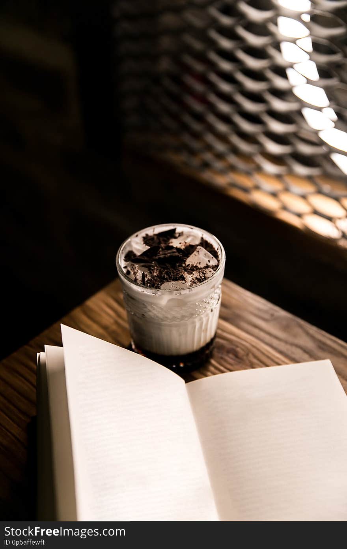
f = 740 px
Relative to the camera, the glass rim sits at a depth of 0.542m.
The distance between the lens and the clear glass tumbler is 0.555m.
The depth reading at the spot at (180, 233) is 0.606m.
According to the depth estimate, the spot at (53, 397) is 0.524m from the camera.
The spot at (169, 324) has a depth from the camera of 0.567m.
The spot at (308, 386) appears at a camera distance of 0.568m.
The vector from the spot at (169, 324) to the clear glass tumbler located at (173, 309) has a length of 0.018m.
